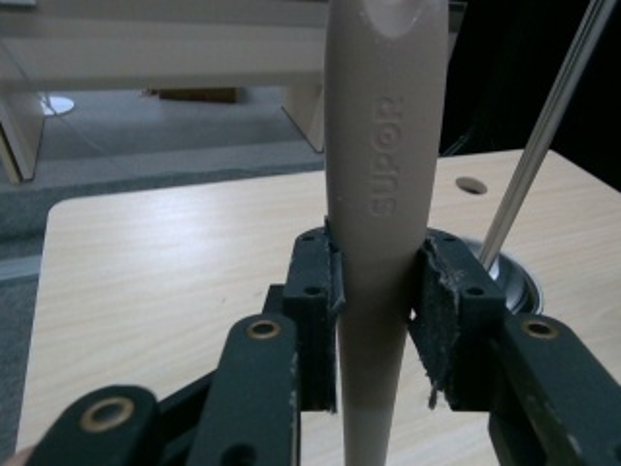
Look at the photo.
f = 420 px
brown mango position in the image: Can't see any brown mango.
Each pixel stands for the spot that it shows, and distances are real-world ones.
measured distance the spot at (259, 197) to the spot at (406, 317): 44.6 cm.
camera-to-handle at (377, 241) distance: 9.3 cm.
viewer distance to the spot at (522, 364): 6.1 cm.
